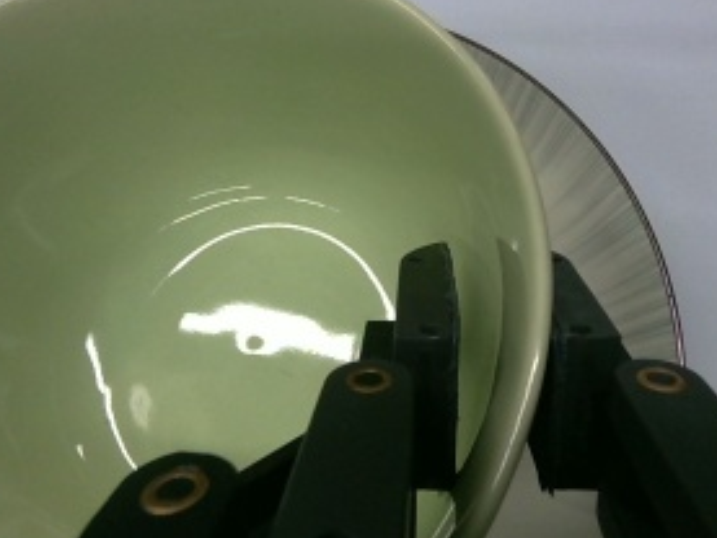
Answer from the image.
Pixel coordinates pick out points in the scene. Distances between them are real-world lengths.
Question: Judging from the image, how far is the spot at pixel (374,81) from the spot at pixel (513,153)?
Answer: 3.3 cm

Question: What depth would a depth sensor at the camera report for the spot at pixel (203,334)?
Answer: 12.7 cm

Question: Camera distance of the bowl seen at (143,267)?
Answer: 13.1 cm

